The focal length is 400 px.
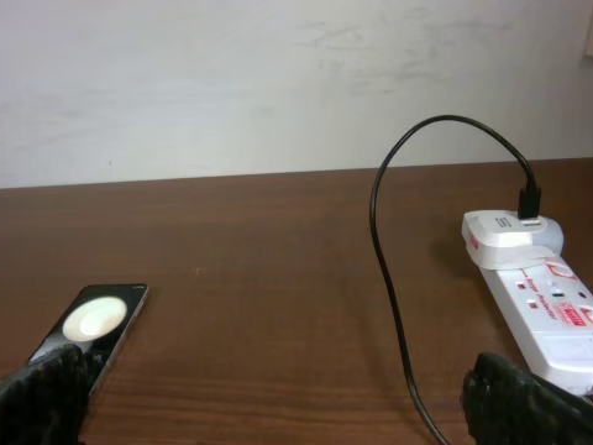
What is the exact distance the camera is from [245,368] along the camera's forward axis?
12.00 inches

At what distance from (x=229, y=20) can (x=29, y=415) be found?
0.543 metres

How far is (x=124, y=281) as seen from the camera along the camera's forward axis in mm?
415

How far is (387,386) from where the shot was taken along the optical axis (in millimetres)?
284

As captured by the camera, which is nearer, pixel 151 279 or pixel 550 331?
pixel 550 331

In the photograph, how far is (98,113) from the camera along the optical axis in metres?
0.593

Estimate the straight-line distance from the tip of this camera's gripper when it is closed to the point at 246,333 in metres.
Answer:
0.253

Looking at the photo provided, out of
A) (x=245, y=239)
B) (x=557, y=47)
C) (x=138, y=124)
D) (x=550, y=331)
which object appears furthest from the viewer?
(x=138, y=124)

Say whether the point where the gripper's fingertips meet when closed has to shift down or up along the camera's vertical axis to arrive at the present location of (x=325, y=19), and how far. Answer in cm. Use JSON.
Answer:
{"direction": "up", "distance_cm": 29.6}

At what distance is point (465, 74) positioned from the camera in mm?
538

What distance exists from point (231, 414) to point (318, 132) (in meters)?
0.420

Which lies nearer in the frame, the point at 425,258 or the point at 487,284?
the point at 487,284

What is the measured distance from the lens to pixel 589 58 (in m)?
0.519

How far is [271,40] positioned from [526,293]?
425 mm

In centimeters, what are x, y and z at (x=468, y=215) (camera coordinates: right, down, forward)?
(16.3, -0.6, 38.4)

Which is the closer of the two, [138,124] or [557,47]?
[557,47]

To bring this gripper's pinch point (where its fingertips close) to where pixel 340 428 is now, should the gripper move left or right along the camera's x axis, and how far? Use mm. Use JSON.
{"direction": "right", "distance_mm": 32}

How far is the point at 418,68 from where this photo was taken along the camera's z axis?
538mm

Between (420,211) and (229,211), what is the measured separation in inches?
9.52

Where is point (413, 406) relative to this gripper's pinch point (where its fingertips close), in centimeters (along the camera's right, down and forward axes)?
(8.2, 8.8, 17.5)

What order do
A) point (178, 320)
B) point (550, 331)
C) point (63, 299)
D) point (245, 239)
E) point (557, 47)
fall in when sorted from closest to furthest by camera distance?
point (550, 331) < point (178, 320) < point (63, 299) < point (245, 239) < point (557, 47)

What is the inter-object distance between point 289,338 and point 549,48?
491mm

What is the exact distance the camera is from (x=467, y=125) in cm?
57.2

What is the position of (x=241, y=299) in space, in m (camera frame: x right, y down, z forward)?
(-0.052, 0.072, 0.375)

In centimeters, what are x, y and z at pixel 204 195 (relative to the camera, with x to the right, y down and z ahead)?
(-13.3, -3.8, 57.6)

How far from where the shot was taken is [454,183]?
1.794ft

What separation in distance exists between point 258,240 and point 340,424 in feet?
0.789
